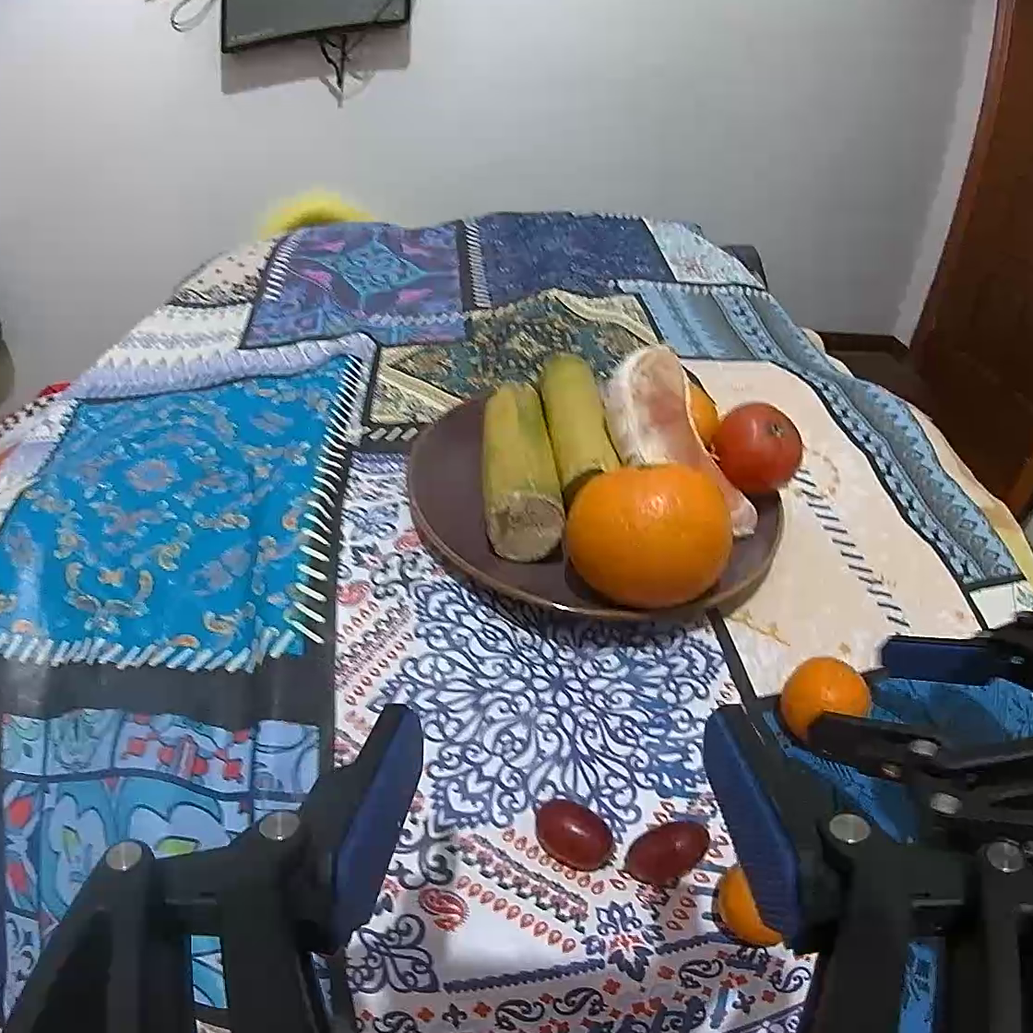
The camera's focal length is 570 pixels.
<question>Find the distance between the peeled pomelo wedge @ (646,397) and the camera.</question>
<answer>0.266 m</answer>
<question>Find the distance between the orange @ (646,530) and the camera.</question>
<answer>0.207 m</answer>
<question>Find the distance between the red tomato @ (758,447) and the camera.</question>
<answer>0.266 m</answer>
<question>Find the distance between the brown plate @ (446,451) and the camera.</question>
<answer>0.296 m</answer>
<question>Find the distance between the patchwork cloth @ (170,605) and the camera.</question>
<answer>0.224 m</answer>
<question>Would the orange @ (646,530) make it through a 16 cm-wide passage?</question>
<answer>Yes</answer>
